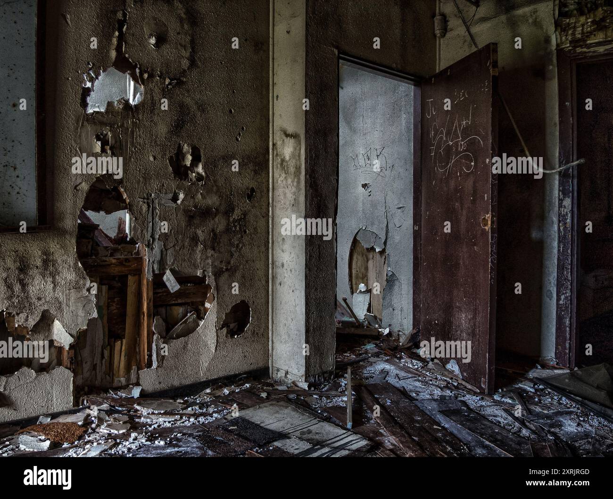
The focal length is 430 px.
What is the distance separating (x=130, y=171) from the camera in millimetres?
2691

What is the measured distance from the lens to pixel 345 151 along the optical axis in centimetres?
518

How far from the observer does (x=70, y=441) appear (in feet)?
7.45

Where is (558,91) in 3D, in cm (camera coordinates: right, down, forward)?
(206, -129, 354)

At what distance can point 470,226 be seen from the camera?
3.24 m

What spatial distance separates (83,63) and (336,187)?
1844 mm

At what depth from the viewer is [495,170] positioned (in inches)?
118

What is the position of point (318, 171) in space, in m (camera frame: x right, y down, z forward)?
(0.09, -0.58, 3.22)

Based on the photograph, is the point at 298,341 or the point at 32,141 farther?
the point at 298,341

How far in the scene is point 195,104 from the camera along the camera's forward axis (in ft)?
9.65

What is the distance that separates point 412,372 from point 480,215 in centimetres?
137

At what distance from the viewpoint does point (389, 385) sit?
3.23m

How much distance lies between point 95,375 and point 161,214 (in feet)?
3.51

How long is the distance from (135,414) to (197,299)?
32.3 inches

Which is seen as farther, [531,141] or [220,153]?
[531,141]

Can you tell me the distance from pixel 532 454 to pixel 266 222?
225 cm

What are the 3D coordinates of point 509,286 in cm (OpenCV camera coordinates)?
(176, 32, 376)

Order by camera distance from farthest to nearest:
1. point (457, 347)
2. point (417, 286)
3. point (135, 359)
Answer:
point (417, 286) > point (457, 347) > point (135, 359)

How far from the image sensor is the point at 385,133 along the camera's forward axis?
4590mm

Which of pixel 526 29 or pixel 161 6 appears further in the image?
pixel 526 29

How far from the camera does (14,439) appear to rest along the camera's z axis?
88.8 inches

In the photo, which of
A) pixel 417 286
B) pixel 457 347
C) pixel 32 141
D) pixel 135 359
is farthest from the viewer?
pixel 417 286

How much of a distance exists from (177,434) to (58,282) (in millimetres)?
1092
